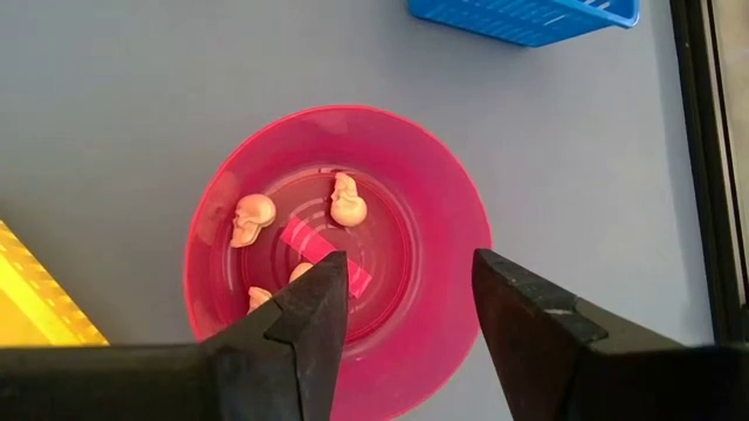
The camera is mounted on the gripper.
fingers to the round pink bowl at 414,241 how far
(Unit: millimetres) No need to be exact. 83 millimetres
